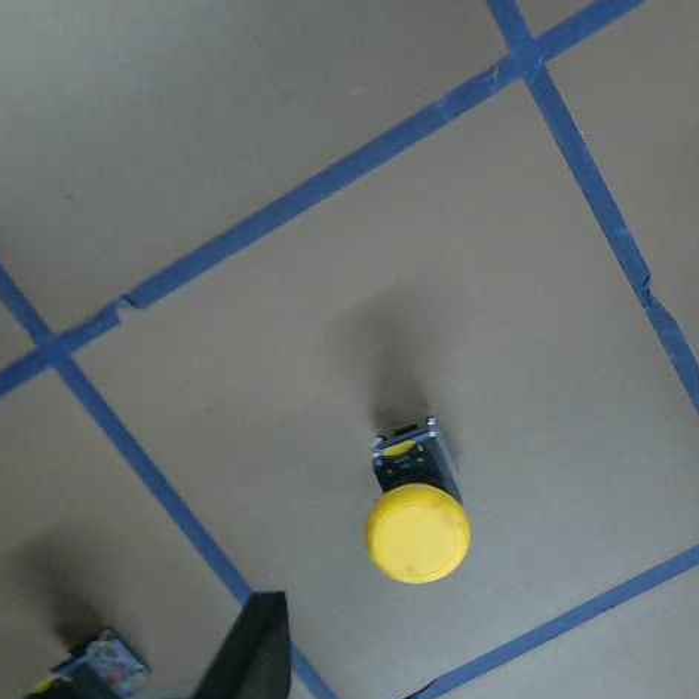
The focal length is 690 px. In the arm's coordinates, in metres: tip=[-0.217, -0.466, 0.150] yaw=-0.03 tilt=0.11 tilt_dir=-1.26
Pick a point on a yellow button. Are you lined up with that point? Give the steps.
Yellow button: pixel (417, 526)
Spot straight below the gripper: (455, 408)
Gap right in the picture: about -0.017 m
Gap up in the picture: about -0.021 m
Picture right, in the arm's axes = (cos(yaw), sin(yaw)) = (cos(-0.03), sin(-0.03)) = (1.000, -0.030)
Picture up, in the arm's axes = (-sin(yaw), cos(yaw)) = (0.030, 1.000)
Move = gap right * picture right + gap up * picture up = -0.017 * (1.000, -0.030) + (-0.021) * (0.030, 1.000) = (-0.018, -0.020) m
New position = tip + move = (-0.217, -0.466) + (-0.018, -0.020) = (-0.235, -0.486) m
Distance to move = sqrt((-0.018)^2 + (-0.020)^2) = 0.027 m
Lined up (within 0.02 m)? 0.027 >= 0.02, so no
